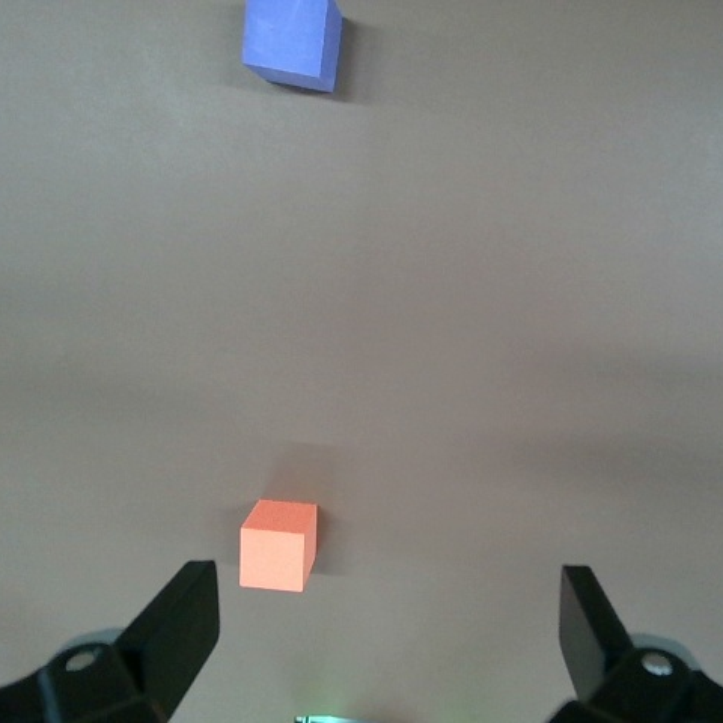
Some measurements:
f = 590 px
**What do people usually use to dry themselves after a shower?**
A towel.

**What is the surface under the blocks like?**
It is a plain, smooth-looking greyish surface.

**Tell me whether the purple block at pixel x=291, y=41 sits left of the fingers. Answer yes or no.**
yes

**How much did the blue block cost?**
Can't tell from the photo.

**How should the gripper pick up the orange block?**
Grip two opposite sides gently, then lift.

